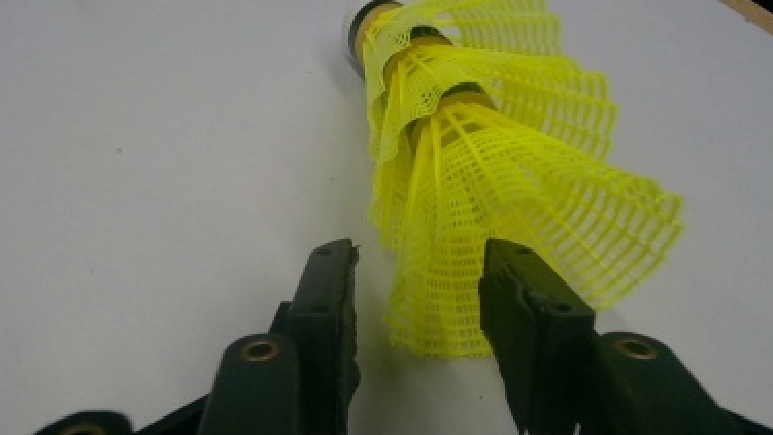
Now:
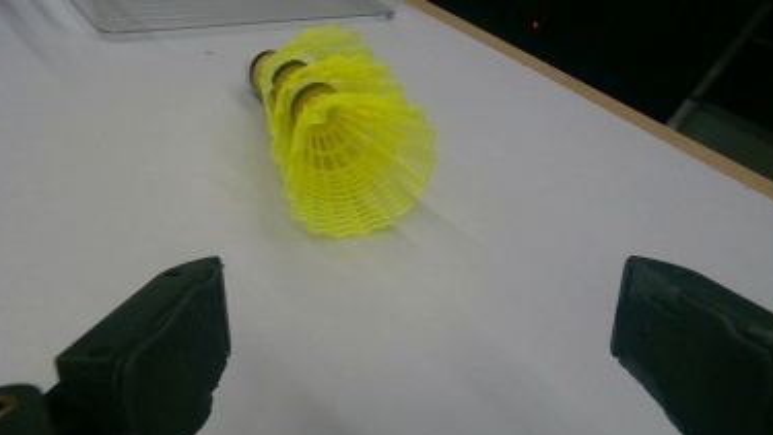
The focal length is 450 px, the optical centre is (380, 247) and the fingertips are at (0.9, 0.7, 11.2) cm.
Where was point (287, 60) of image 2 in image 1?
[415, 26]
